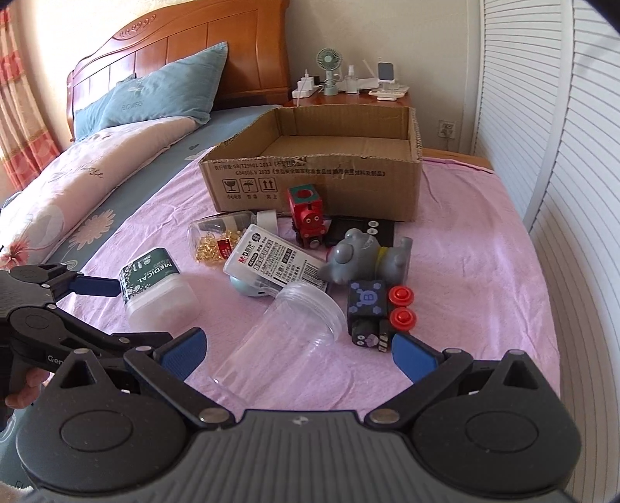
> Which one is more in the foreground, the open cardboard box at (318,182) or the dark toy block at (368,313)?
the dark toy block
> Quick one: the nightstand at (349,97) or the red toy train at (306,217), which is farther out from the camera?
the nightstand
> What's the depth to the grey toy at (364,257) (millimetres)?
226 mm
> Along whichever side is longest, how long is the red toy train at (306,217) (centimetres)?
6.6 cm
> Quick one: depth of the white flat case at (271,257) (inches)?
9.5 in
